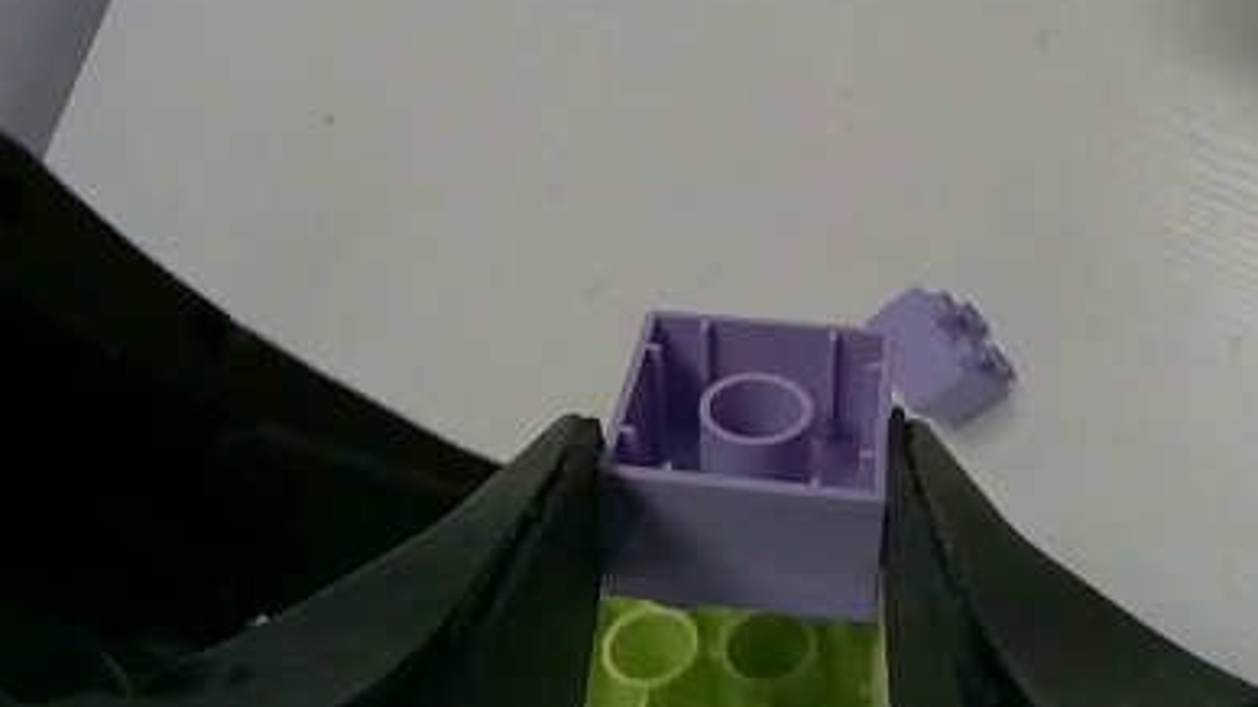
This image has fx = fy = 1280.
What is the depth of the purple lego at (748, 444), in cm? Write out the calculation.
Actual size: about 3.5 cm
Edge pixels: (736, 605), (758, 321)
Apparent size = sqrt((758 - 736)^2 + (605 - 321)^2) = 285 px
Distance from the camera = focal length * actual size / apparent size = 1280 * 3.5 / 285 = 15.7 cm
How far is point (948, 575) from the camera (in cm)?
9.7
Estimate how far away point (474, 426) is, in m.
0.497
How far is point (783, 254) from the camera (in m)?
0.431
